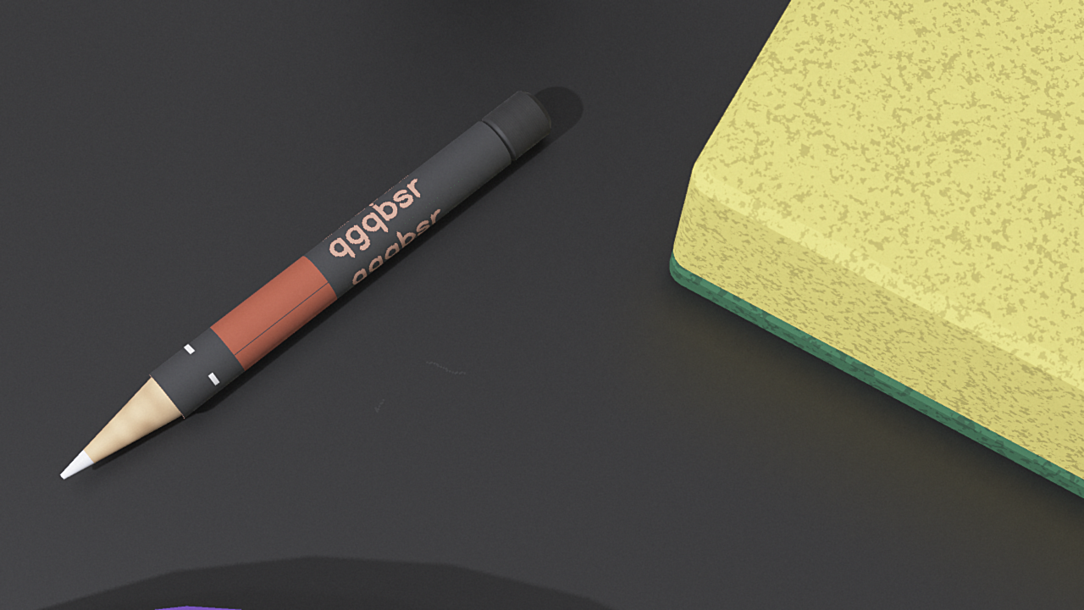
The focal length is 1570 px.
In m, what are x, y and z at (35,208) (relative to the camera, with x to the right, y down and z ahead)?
(-0.083, -0.016, 0.255)

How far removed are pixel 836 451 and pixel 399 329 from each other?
7.1 centimetres

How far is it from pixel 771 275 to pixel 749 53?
2.11 inches

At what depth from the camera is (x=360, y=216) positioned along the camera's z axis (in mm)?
247

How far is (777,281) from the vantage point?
0.231 meters

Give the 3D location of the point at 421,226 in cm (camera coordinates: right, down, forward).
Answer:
(-1.9, -1.2, 24.9)

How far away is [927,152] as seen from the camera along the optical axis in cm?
21.9

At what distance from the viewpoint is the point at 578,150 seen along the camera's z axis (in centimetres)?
26.1

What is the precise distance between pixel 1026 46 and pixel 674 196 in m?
0.061

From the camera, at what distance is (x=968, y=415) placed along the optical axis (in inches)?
9.31

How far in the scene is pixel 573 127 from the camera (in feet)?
0.859

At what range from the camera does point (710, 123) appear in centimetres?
26.3

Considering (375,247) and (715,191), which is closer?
(715,191)

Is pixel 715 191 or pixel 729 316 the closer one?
pixel 715 191

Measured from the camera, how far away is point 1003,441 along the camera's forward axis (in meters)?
0.239

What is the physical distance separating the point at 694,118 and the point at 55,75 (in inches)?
4.24

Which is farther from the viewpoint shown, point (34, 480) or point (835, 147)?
point (34, 480)
